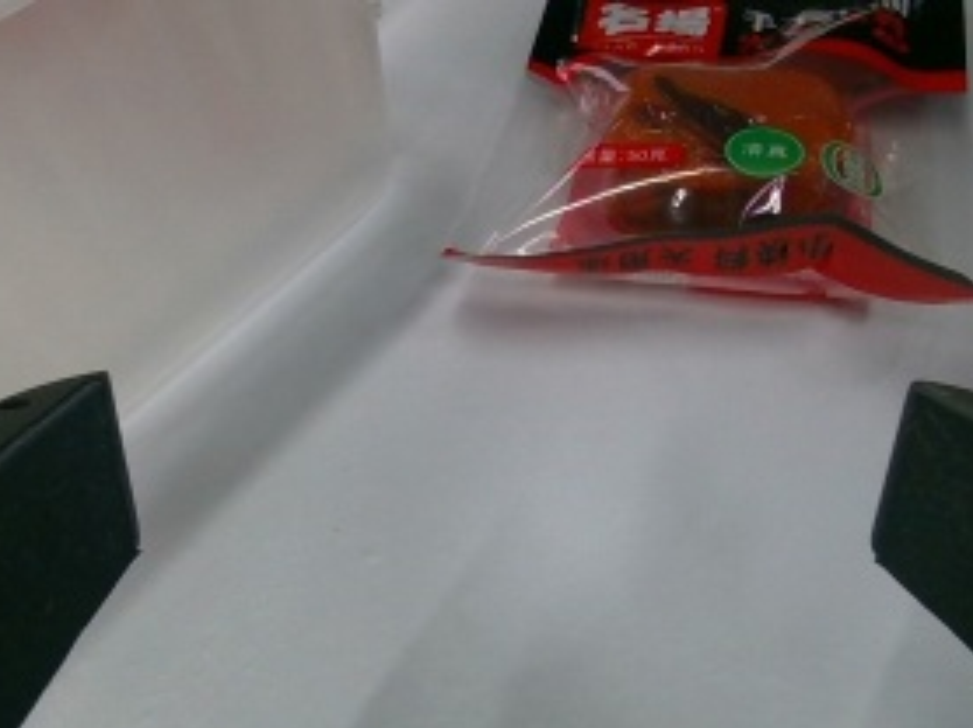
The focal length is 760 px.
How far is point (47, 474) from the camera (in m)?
0.07
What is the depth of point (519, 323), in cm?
18.5
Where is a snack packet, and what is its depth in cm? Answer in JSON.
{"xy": [764, 173], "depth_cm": 16.5}
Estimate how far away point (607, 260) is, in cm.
17.2
